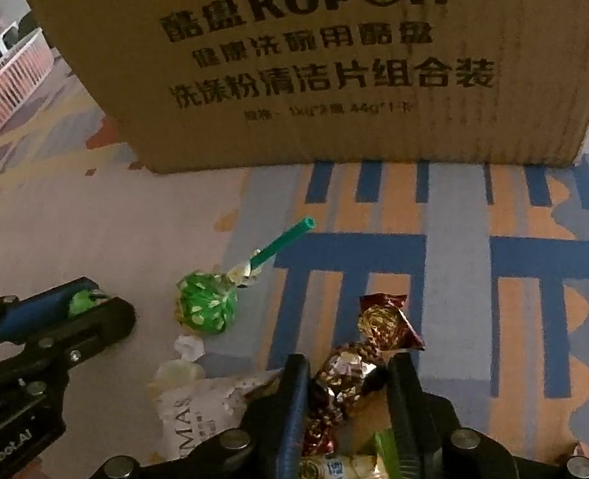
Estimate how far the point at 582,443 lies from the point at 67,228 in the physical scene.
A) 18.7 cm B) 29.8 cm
B)

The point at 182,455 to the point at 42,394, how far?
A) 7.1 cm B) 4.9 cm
B)

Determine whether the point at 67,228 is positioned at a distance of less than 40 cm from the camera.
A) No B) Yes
B)

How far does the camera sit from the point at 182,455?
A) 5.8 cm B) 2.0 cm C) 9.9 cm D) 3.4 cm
C)

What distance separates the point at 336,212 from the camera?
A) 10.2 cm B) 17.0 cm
B)

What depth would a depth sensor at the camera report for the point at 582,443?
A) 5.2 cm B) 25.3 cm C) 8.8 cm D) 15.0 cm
C)

